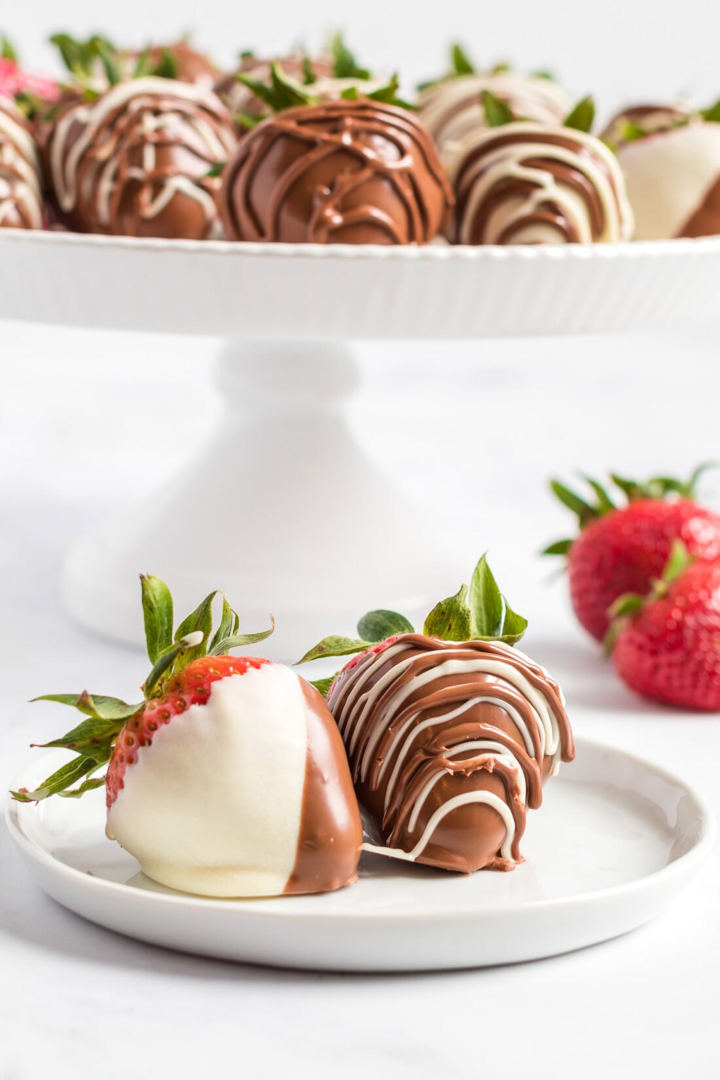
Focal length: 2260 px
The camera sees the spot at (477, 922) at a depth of 13 in.
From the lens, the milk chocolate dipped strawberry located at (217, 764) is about 13 in away.
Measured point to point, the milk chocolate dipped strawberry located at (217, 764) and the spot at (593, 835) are 3 in apart.
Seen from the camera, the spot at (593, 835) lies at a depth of 15 in.
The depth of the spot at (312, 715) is 14 in.
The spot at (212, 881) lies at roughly 14 in from the camera.
